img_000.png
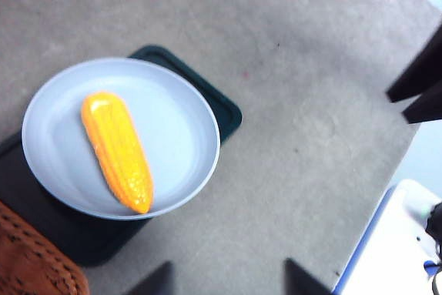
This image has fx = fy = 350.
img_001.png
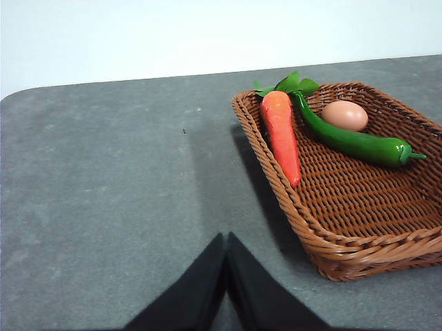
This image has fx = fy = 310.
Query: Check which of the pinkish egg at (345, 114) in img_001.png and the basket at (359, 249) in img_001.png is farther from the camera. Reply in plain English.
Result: Measured from the camera, the farther of the pinkish egg at (345, 114) in img_001.png and the basket at (359, 249) in img_001.png is the pinkish egg.
